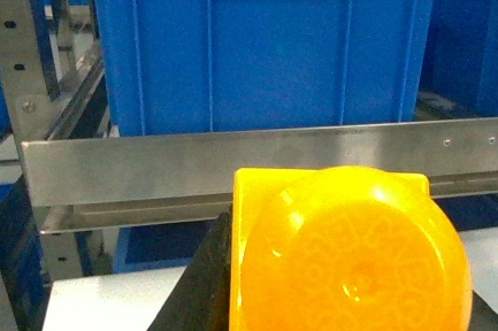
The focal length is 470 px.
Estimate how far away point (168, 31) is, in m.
0.413
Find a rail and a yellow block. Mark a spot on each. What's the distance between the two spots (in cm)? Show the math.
Rail: at (265, 158), depth ≈ 47.1 cm
Yellow block: at (345, 283), depth ≈ 6.2 cm
Offset in the image plane ≈ 1.3 cm
Depth offset = 47.1 − 6.2 = 40.9 cm
Total distance = √(offset in the image plane² + depth offset²) = √(1.3² + 40.9²) = 40.9 cm
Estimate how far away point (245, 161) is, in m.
0.468
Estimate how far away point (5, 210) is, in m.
0.627
